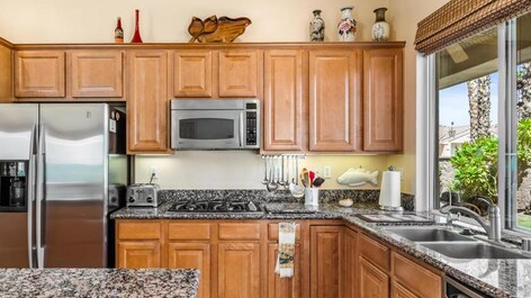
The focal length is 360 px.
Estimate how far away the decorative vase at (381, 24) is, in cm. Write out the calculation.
Edge pixels: (381, 7), (380, 41)
Actual size ≈ 29.9 cm
Apparent size = √((381 - 380)² + (41 - 7)²) = 34 px
Depth = focal length · actual size / apparent size = 360 · 29.9 / 34 = 316.6 cm
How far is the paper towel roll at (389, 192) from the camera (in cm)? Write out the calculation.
Edge pixels: (389, 169), (390, 210)
Actual size ≈ 32.1 cm
Apparent size = √((390 - 389)² + (210 - 169)²) = 41 px
Depth = focal length · actual size / apparent size = 360 · 32.1 / 41 = 281.9 cm
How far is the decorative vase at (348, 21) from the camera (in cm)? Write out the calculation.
Edge pixels: (346, 6), (346, 41)
Actual size ≈ 30.7 cm
Apparent size = 41 - 6 = 35 px
Depth = focal length · actual size / apparent size = 360 · 30.7 / 35 = 315.8 cm
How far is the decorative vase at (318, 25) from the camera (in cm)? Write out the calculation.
Edge pixels: (317, 9), (317, 41)
Actual size ≈ 28.8 cm
Apparent size = 41 - 9 = 32 px
Depth = focal length · actual size / apparent size = 360 · 28.8 / 32 = 324.0 cm
